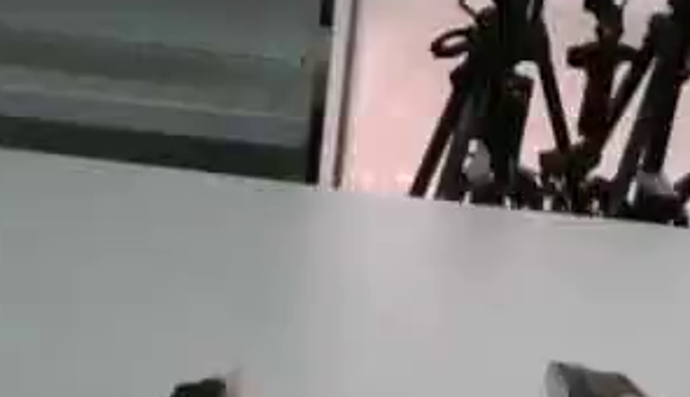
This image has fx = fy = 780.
**Looking at this photo, what's the depth of the spot at x=555, y=225?**
Its depth is about 53 cm.

**Work out how far the spot at x=31, y=1 is from the spot at x=455, y=99.**
Close to 74 cm.

**how far apart the spot at x=280, y=206 and the spot at x=507, y=178**
Around 58 cm, point to point.

**How far from the camera would you say the spot at x=31, y=1 is?**
I'd estimate 134 cm.

**Of the spot at x=374, y=162 and the spot at x=507, y=178, which is a longer way from the camera?**
The spot at x=374, y=162 is further.

**which of the spot at x=280, y=206 and the spot at x=455, y=99 does the camera see from farther away**
I think the spot at x=455, y=99.

**How far is the spot at x=406, y=211 from me, looking through this camera?**
Close to 54 cm.

**Tell me the distance between the spot at x=555, y=225 and the spot at x=374, y=162.**
Somewhere around 88 cm.

